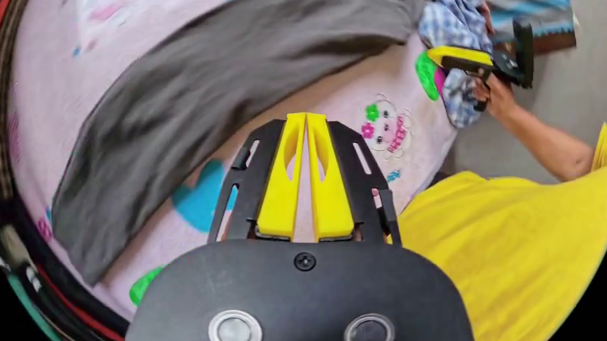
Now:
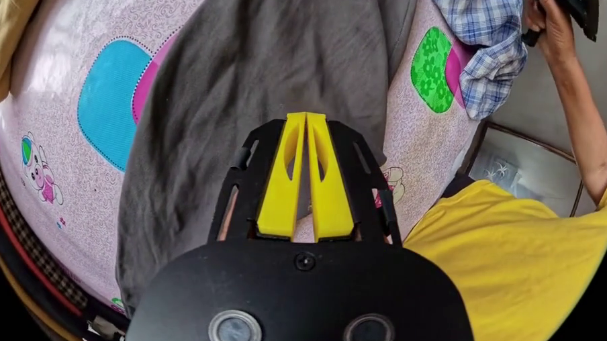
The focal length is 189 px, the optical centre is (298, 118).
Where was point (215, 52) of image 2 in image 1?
out of view
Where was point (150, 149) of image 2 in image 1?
[279, 16]
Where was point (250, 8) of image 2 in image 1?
out of view
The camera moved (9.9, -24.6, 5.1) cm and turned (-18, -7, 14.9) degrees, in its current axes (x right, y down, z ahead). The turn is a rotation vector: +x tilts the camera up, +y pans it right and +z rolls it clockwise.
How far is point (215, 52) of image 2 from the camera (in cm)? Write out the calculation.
Same point in image 1: out of view, so can't triangulate
Estimated depth ≈ 15.8 cm
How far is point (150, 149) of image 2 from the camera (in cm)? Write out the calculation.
Same point in image 1: (279, 16)
Lens distortion: too large to triangulate
Estimated depth ≈ 15.2 cm
